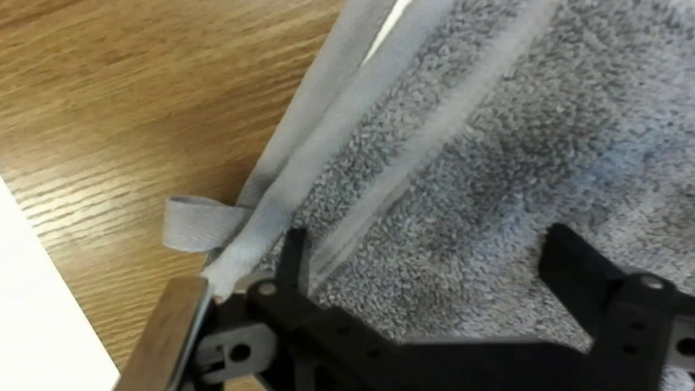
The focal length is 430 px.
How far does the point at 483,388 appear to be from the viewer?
8.1 cm

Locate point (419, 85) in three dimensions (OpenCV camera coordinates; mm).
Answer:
(26, -39, 153)

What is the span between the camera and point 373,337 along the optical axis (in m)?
0.087

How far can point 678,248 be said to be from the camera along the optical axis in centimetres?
16.3

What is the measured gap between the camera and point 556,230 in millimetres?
151

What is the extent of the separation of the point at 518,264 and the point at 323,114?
0.315 ft

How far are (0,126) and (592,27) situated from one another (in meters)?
0.225

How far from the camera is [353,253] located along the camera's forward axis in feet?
0.567

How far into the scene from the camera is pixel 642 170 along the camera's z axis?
155 mm

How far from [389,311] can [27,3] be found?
0.179 metres

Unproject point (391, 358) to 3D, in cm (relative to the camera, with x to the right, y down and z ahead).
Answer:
(0.8, 3.1, 8.1)

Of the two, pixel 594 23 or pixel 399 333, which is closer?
pixel 594 23

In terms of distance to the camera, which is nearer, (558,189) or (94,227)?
(558,189)

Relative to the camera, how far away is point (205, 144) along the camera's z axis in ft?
0.557

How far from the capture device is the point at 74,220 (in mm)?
186

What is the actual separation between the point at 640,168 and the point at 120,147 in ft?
0.649

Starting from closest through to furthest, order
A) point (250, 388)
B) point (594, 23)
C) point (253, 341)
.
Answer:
point (253, 341)
point (594, 23)
point (250, 388)
